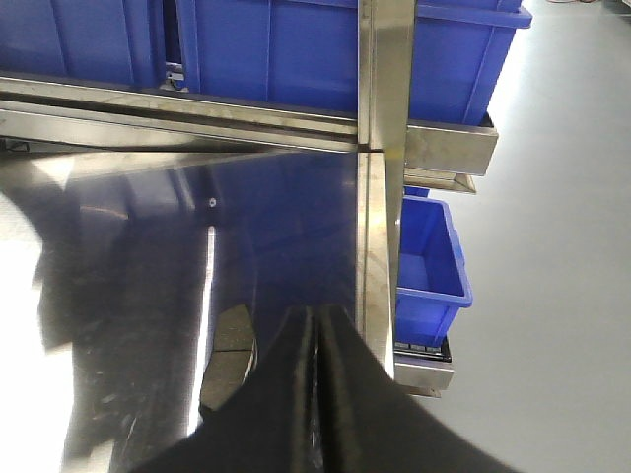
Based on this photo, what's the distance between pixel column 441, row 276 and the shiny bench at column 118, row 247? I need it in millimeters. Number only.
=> 887
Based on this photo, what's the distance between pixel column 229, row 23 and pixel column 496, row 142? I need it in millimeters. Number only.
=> 401
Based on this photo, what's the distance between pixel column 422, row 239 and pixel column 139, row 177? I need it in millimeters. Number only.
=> 940
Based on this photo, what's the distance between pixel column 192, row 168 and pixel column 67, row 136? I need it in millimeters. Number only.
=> 202
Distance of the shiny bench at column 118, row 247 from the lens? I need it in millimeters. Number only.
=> 512
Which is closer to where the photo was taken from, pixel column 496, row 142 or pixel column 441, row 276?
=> pixel column 496, row 142
